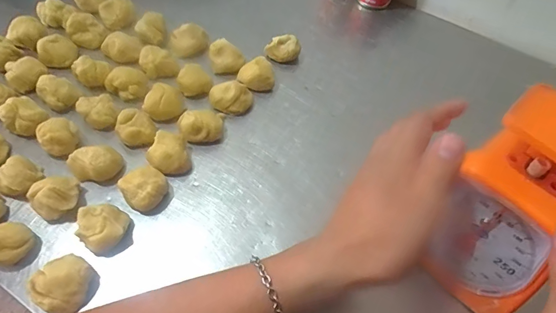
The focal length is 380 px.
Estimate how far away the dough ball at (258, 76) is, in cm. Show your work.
Edge pixels: (236, 76), (274, 76)
Physical span ≈ 4.5 cm
Span in pixels = 274 − 236 = 38 px
Depth = focal length × physical span ÷ span in pixels = 380 × 4.5 ÷ 38 = 45.0 cm
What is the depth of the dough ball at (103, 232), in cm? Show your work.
Edge pixels: (76, 222), (131, 221)
Physical span ≈ 4.8 cm
Span in pixels = √((131 − 76)² + (222 − 221)²) = 55 px
Depth = focal length × physical span ÷ span in pixels = 380 × 4.8 ÷ 55 = 33.2 cm
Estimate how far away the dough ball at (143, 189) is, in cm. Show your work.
Edge pixels: (127, 203), (164, 175)
Physical span ≈ 4.4 cm
Span in pixels = √((164 − 127)² + (203 − 175)²) = 46 px
Depth = focal length × physical span ÷ span in pixels = 380 × 4.4 ÷ 46 = 36.3 cm
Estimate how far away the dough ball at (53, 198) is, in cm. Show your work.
Edge pixels: (25, 196), (79, 196)
Physical span ≈ 4.9 cm
Span in pixels = 79 − 25 = 54 px
Depth = focal length × physical span ÷ span in pixels = 380 × 4.9 ÷ 54 = 34.5 cm
